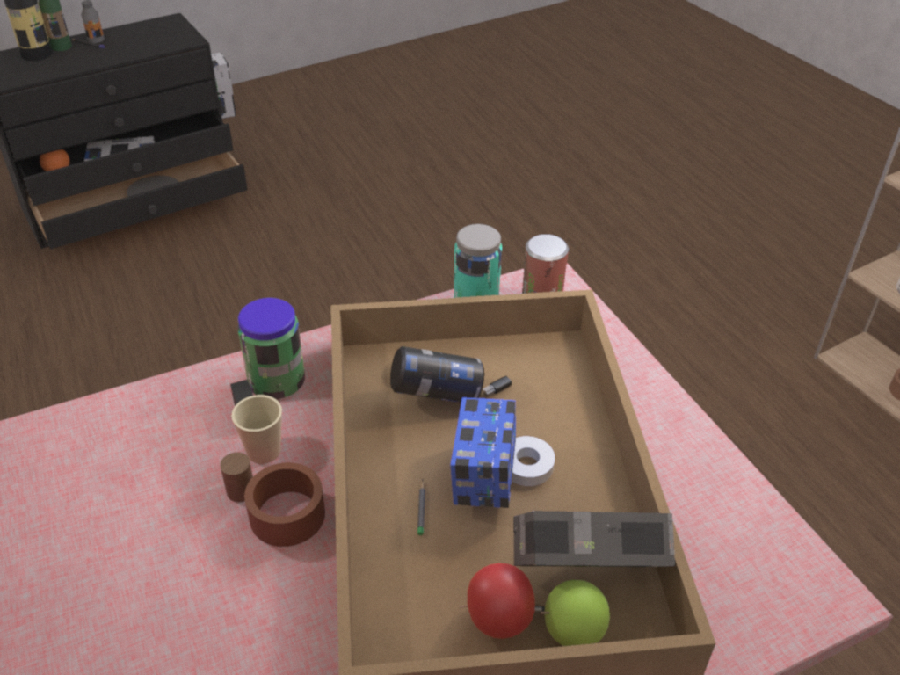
Q: How far away from the viewer does the cylinder at pixel (x=235, y=475) sit?
Options: 1.7 metres | 0.8 metres | 1.2 metres | 0.6 metres
A: 1.2 metres
Q: distance the jar at pixel (x=477, y=262) and the cylinder at pixel (x=235, y=475)
Options: 0.5 metres | 0.7 metres | 1.1 metres
A: 0.5 metres
Q: From the camera's point of view, is the spot at pixel (x=61, y=242) more than 1 metre away?
Options: Yes | No
A: Yes
